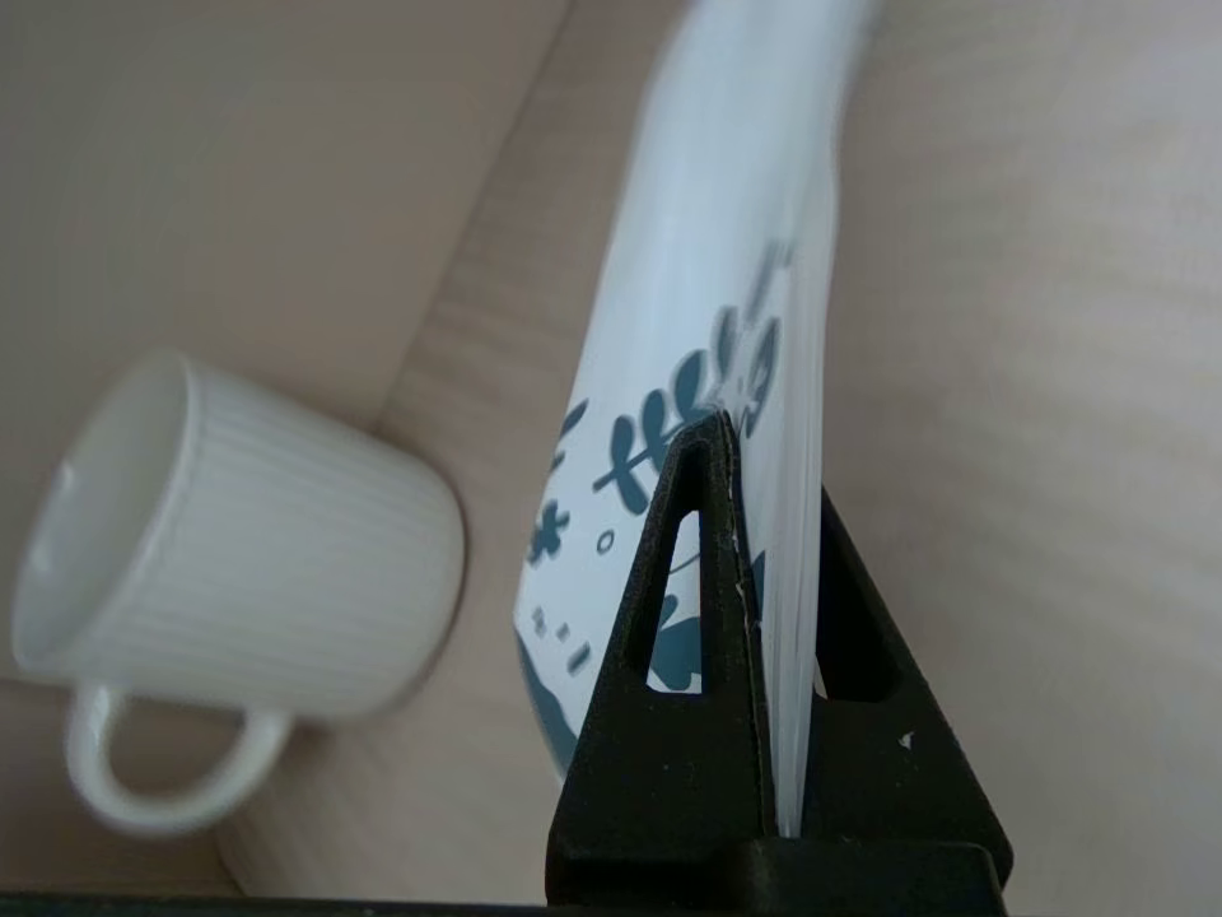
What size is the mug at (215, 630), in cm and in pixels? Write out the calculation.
True span ~ 12.7 cm
Edge pixels: (123, 832), (316, 411)
Span in the image = sqrt((316 - 123)**2 + (832 - 411)**2) = 463 px
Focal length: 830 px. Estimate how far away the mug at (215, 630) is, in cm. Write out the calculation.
Distance = focal length * true span / span in the image = 830 * 12.7 / 463 = 22.8 cm
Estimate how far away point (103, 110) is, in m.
0.261
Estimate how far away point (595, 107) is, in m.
0.304
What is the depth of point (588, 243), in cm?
28.0
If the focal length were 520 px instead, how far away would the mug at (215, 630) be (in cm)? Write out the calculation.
Distance = focal length * true span / span in the image = 520 * 12.7 / 463 = 14.3 cm
